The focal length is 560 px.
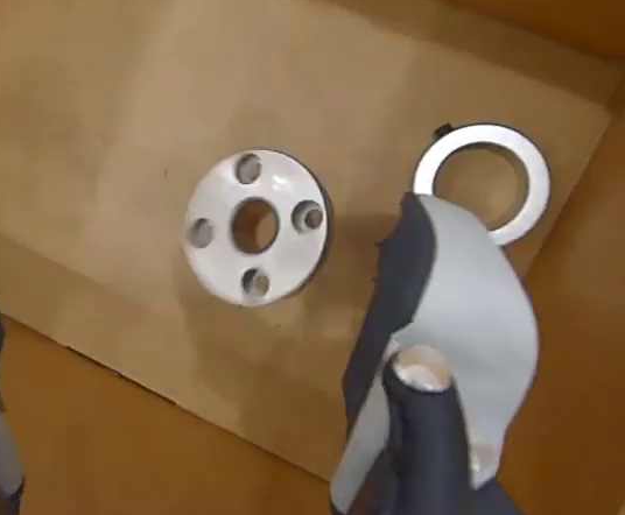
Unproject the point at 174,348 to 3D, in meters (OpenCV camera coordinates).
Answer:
(-0.070, 0.047, 0.271)

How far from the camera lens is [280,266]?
241mm

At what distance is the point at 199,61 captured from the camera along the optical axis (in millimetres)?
247

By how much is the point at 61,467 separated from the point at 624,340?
191mm

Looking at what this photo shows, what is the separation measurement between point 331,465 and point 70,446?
0.12 m

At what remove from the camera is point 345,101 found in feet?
0.81

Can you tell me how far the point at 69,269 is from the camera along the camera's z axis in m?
0.27

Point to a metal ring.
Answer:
(484,184)

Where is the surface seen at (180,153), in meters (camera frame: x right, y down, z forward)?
(-0.064, -0.048, 0.255)

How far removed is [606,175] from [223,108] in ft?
0.51

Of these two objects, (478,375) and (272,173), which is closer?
(478,375)

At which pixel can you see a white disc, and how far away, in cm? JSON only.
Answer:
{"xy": [255, 226], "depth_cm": 25.5}

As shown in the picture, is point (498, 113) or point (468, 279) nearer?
point (468, 279)

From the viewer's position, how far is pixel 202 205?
0.24 meters

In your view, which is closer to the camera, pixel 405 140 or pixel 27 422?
pixel 27 422

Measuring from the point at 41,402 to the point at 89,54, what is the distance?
166mm

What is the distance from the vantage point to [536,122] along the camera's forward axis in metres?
0.24

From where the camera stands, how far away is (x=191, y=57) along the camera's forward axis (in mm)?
247

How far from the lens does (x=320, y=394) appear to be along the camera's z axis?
0.881ft
